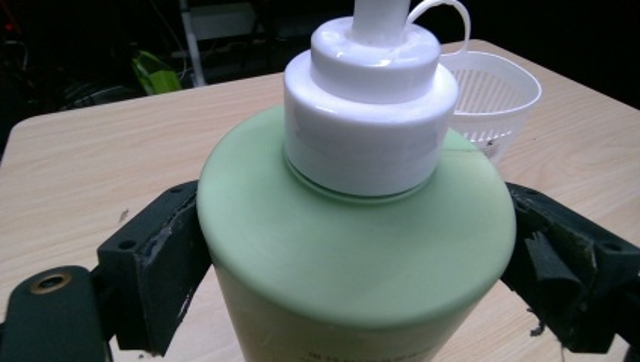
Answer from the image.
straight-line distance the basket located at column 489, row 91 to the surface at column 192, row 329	14.9 inches
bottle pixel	column 355, row 233
